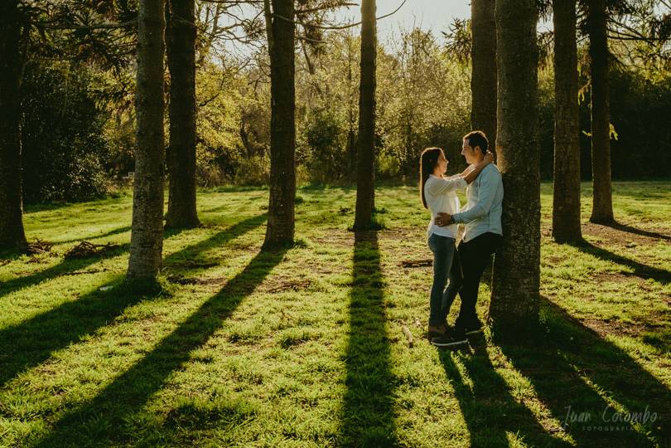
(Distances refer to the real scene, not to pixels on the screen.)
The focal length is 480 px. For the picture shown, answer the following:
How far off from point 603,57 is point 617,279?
734 cm

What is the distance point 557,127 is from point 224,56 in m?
11.1

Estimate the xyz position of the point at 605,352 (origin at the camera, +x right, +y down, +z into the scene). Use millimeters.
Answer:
(2758, 1305, 4875)

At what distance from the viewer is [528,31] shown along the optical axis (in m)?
5.05

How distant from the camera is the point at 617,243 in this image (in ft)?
33.7

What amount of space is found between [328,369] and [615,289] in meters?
4.93

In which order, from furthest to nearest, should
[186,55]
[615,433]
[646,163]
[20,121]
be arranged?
[646,163], [186,55], [20,121], [615,433]

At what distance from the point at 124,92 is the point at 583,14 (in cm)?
1266

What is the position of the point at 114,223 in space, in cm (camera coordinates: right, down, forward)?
(-681, -1, 1475)

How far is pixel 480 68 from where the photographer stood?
7.68m

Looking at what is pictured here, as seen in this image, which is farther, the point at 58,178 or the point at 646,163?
the point at 646,163

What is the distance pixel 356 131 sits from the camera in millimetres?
28516

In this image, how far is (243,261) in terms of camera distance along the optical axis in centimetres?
937

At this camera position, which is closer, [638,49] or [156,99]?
[156,99]

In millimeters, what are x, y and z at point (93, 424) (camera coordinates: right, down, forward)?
(-1869, 1543, 3688)

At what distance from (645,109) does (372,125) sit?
23.6 m

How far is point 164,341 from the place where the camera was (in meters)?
5.42

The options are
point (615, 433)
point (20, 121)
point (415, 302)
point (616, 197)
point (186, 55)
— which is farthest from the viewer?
point (616, 197)

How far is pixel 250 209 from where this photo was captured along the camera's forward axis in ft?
58.0

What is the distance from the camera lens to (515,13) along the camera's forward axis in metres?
5.05

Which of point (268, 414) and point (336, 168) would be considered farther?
point (336, 168)

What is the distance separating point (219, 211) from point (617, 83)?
24947 mm

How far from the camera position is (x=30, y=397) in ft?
13.4
